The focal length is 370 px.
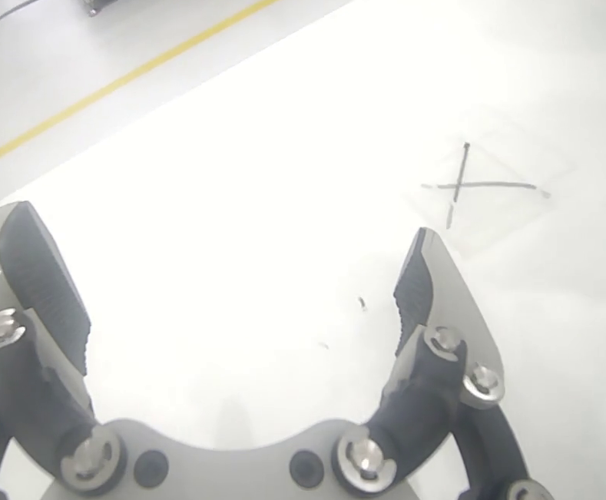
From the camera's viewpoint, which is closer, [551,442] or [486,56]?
[551,442]

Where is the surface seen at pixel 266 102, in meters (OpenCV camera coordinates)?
(-0.046, -0.191, 0.461)

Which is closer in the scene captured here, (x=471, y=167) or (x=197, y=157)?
(x=471, y=167)

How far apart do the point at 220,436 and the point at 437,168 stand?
11.79 inches

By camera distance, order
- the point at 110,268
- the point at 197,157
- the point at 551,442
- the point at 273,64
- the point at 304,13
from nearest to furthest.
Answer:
the point at 551,442, the point at 110,268, the point at 197,157, the point at 273,64, the point at 304,13

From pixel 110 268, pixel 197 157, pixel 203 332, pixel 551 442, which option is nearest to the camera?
pixel 551 442

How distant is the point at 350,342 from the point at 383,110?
0.262 m

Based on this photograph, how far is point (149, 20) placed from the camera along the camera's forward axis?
224.6 centimetres

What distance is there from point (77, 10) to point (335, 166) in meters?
3.563

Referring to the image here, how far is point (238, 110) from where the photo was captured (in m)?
0.463

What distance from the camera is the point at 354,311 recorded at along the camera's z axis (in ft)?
1.011

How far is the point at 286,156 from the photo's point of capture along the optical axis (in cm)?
40.8

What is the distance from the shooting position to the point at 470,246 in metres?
0.323

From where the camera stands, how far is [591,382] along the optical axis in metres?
0.262

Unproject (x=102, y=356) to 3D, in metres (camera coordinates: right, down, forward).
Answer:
(-0.183, 0.100, 0.320)

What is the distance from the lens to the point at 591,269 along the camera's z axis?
298mm

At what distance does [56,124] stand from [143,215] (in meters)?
2.002

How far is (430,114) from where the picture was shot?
403 mm

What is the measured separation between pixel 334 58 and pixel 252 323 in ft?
1.213

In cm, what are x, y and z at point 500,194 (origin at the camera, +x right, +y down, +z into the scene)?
(16.8, -4.8, 34.1)

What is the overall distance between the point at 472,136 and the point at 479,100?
5.4 cm

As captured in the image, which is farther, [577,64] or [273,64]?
[273,64]

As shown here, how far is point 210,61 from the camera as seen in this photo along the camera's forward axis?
183.8cm
